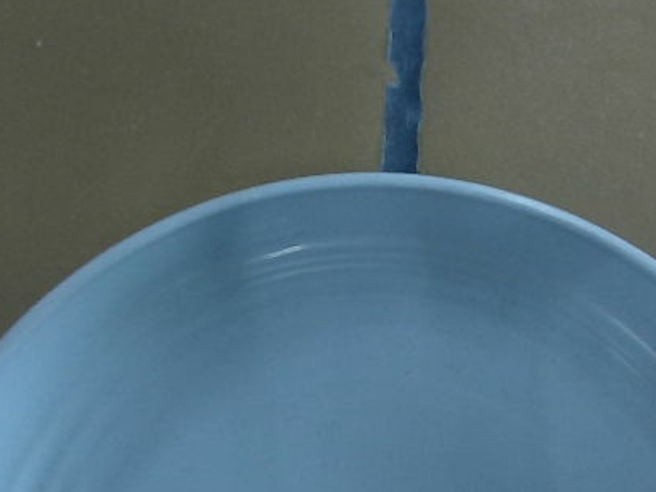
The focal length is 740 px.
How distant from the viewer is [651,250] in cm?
18.1

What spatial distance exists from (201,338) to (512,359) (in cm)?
7.2

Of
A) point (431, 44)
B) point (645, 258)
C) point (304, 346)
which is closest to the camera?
point (645, 258)

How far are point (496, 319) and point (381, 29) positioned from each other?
0.271 ft

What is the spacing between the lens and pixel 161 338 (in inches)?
6.65

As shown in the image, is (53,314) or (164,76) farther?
(164,76)

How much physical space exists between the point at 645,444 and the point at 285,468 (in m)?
0.082

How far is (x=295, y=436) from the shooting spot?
17.2cm

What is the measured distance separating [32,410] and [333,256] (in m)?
0.073

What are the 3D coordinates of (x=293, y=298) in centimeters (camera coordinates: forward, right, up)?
(17.4, -0.8, -1.2)

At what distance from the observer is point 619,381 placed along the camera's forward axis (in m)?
0.167

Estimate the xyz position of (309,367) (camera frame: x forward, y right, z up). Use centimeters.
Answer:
(17.4, -0.4, -2.9)

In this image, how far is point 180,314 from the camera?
169 mm

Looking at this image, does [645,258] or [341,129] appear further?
[341,129]

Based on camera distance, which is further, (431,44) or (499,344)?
(431,44)

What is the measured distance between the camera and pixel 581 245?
0.158 metres

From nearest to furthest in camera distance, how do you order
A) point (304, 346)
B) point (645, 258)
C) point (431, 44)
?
point (645, 258), point (304, 346), point (431, 44)

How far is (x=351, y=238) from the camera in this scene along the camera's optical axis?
16.8cm

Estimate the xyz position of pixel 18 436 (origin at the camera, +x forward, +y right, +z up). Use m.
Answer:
(0.159, -0.066, -0.041)

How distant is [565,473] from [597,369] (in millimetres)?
25

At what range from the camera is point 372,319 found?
0.576 feet

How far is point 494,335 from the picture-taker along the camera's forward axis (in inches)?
6.81

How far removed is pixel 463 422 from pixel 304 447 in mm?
37
